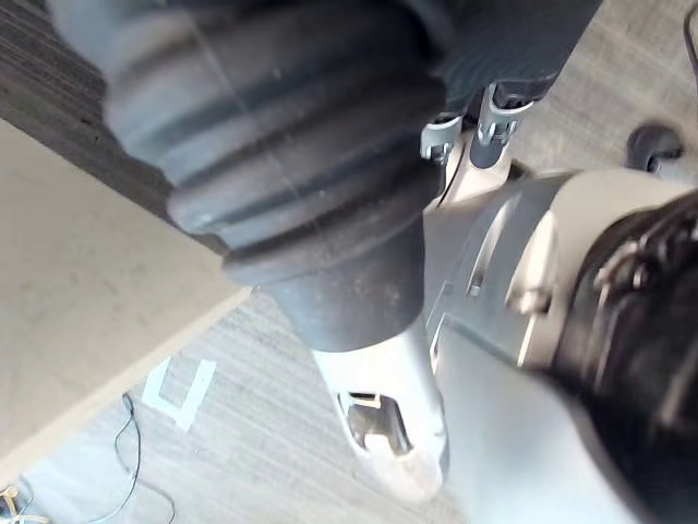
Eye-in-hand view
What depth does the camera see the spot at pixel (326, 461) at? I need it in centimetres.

Depth: 82.1 centimetres.

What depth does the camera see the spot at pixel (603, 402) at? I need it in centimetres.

Depth: 14.5 centimetres.

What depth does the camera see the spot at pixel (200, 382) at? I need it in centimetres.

Depth: 81.1 centimetres.

